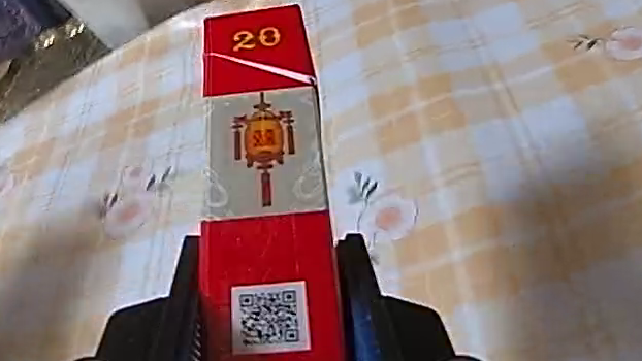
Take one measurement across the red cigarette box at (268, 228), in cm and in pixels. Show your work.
Real span ~ 2.3 cm
Edge pixels: (201, 231), (330, 226)
Span in the image = sqrt((330 - 201)**2 + (231 - 226)**2) = 129 px
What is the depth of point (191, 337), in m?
0.10
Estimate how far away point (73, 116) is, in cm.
54.0
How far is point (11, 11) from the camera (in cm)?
79.4
